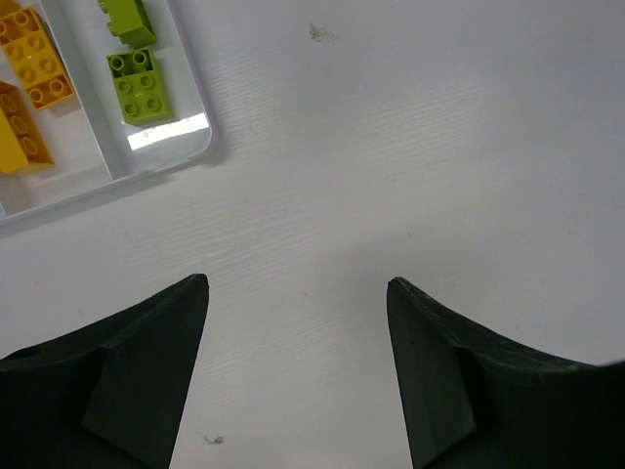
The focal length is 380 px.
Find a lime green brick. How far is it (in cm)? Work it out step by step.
Position in the image: (138, 78)
Opposite edges: (131, 53), (150, 123)
Apparent span = √((150 − 131)² + (123 − 53)²) = 73 px
Physical span ≈ 5.0 cm
Depth = focal length × physical span ÷ apparent span = 380 × 5.0 ÷ 73 = 26.0 cm
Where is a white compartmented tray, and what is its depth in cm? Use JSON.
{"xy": [76, 129], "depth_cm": 28.9}
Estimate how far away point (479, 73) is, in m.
0.305
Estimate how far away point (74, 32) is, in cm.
27.8
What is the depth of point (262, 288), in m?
0.321
